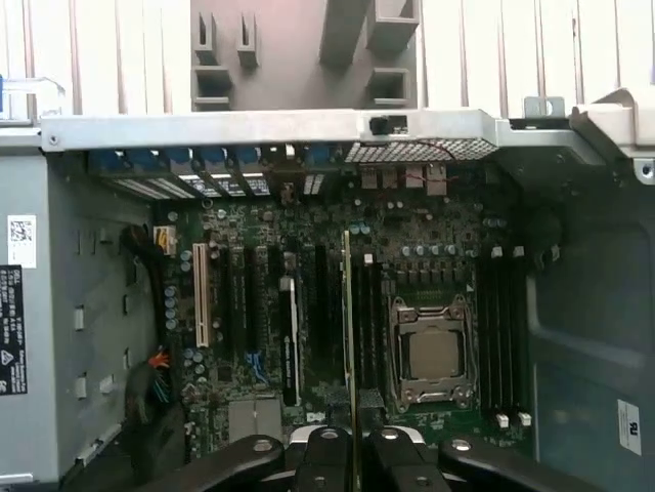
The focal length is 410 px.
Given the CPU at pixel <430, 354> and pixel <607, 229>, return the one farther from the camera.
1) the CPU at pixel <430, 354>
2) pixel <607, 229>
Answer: 1) the CPU at pixel <430, 354>
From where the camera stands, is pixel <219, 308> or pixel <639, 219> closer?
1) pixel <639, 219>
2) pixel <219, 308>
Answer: 1) pixel <639, 219>
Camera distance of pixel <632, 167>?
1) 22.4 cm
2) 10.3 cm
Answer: 1) 22.4 cm
